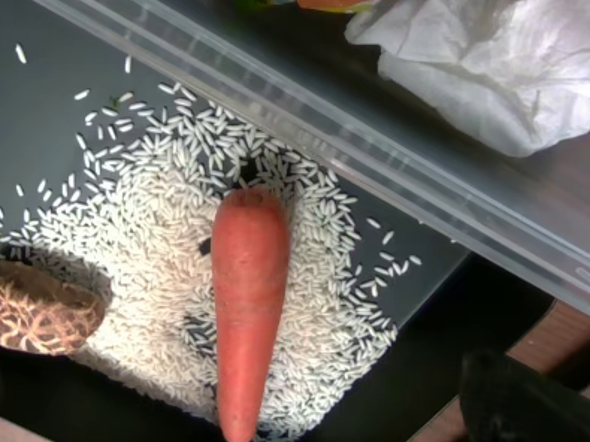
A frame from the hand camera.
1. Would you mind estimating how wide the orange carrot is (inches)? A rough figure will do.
1 in
